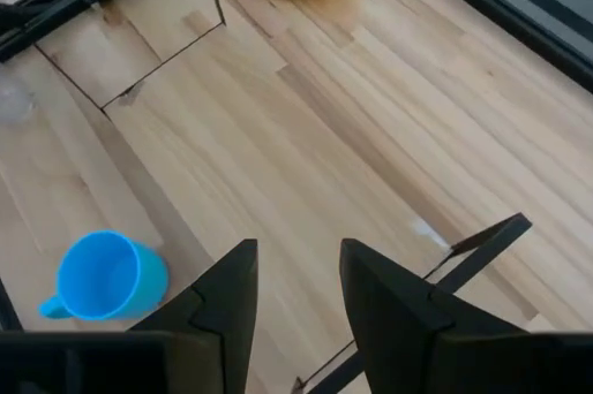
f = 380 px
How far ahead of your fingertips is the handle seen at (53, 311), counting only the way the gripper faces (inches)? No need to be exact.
8in

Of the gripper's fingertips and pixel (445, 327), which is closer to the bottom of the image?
pixel (445, 327)

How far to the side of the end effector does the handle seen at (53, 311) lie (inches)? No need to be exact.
left by 9in

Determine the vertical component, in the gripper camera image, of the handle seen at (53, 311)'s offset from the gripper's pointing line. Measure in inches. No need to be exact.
down by 7in

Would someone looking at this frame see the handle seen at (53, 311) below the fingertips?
yes

